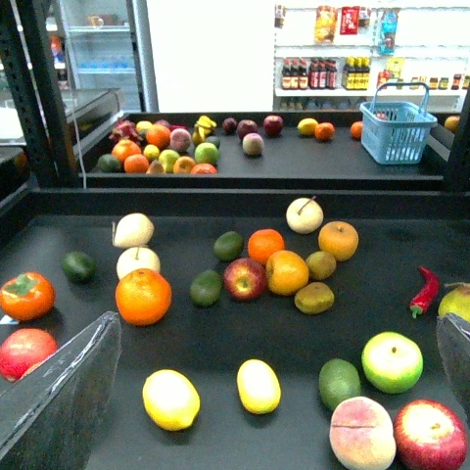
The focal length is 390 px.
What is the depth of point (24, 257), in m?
0.870
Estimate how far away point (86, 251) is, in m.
0.891
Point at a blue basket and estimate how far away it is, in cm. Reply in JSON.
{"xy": [398, 131], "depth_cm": 139.7}
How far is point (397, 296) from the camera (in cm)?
74.8
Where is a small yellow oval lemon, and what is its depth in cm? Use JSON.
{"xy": [259, 387], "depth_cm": 53.0}
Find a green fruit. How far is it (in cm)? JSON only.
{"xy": [340, 383], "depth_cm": 52.5}
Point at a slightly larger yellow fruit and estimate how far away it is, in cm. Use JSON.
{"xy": [169, 398], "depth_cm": 50.2}
